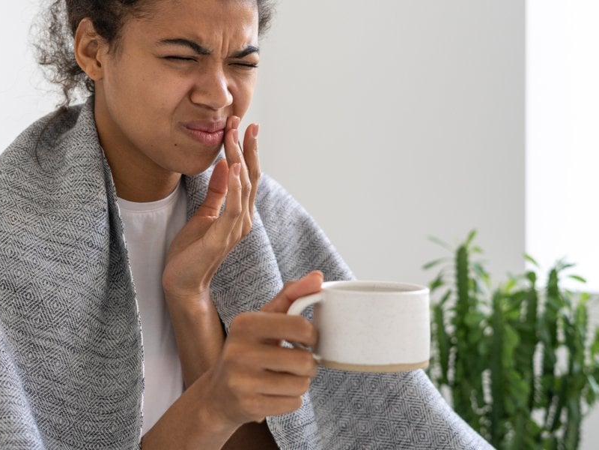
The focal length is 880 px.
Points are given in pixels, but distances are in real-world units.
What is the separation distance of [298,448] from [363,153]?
1.69 meters

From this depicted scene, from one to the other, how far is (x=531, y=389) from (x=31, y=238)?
1409 mm

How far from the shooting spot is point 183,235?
1.29 metres

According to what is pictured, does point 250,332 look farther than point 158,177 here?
No

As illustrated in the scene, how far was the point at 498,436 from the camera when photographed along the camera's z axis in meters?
2.12

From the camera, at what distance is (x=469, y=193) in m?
2.73

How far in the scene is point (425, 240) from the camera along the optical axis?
281 cm

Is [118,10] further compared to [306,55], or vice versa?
[306,55]

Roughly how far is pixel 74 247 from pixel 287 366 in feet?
1.26

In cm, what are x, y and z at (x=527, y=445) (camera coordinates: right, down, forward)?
(53, 51, 210)

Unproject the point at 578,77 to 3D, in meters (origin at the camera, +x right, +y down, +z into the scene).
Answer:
(0.82, -0.43, 2.67)

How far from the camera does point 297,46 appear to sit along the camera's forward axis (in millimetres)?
2960

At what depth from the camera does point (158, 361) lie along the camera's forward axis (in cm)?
136

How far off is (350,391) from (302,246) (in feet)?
0.80

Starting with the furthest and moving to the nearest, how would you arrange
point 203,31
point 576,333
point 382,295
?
point 576,333 → point 203,31 → point 382,295

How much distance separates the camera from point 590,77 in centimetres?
266

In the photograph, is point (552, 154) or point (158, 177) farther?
point (552, 154)

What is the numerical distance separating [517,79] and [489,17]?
7.9 inches

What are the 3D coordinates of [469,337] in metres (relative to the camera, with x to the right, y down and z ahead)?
(0.40, 0.27, 2.11)

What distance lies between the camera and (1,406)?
0.99 metres

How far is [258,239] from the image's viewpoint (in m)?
1.33

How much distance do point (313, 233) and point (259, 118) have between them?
5.44ft

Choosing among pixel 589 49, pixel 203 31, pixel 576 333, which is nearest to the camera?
pixel 203 31
